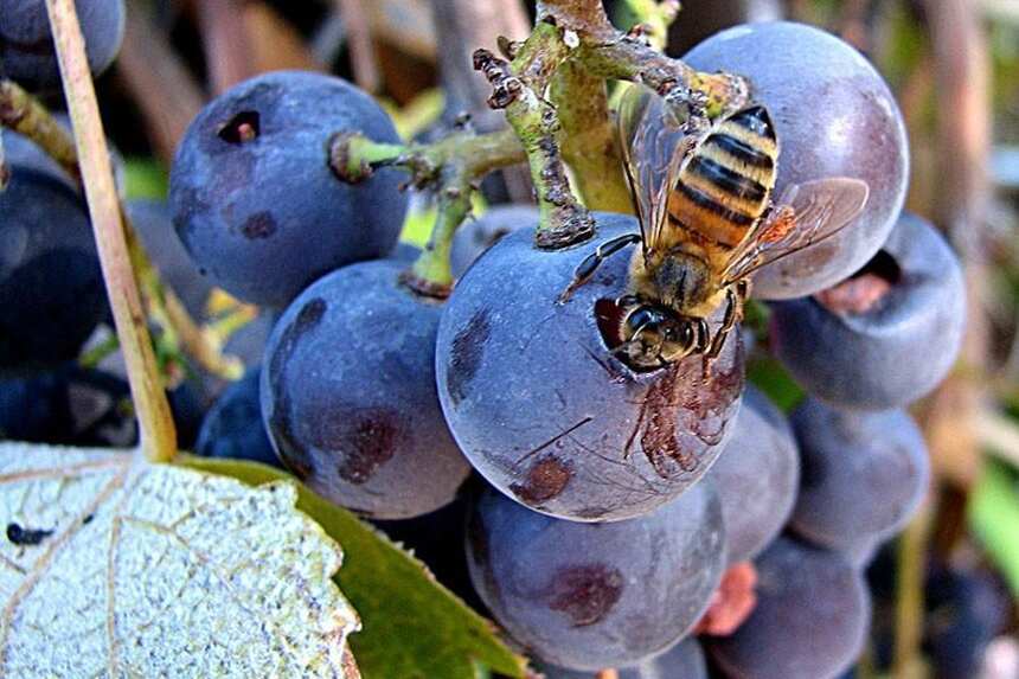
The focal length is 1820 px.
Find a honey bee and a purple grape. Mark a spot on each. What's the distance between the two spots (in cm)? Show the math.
Honey bee: pixel (704, 226), depth: about 9.5 cm
Purple grape: pixel (574, 386), depth: about 9.2 cm
Offset in the image plane: about 1.1 cm
Depth offset = 9.5 - 9.2 = 0.3 cm
Distance = sqrt(offset in the image plane^2 + depth offset^2) = sqrt(1.1^2 + 0.3^2) = 1.1 cm
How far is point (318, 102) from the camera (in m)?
0.117
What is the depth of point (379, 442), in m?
0.108
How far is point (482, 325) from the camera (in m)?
0.095
